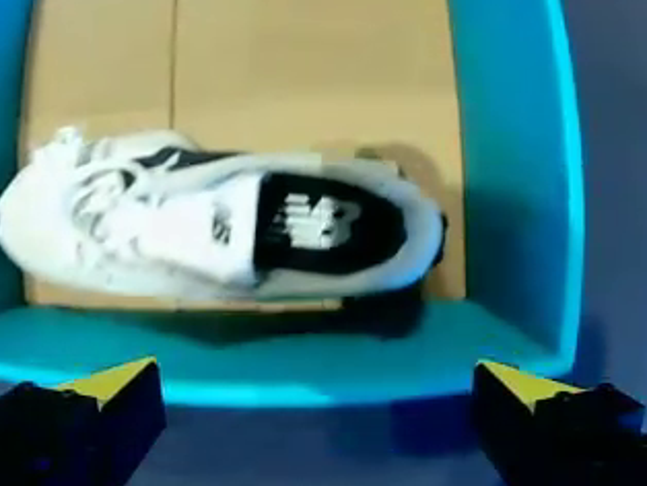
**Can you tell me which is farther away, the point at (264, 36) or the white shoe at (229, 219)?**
The point at (264, 36).

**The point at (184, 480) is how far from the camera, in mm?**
323 mm.

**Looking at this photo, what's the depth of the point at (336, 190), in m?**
0.210 m.

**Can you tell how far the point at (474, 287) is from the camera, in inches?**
11.5 in.

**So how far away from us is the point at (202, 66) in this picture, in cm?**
28.9 cm.

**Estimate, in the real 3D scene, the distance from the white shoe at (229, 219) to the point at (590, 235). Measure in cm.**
28.7 cm.

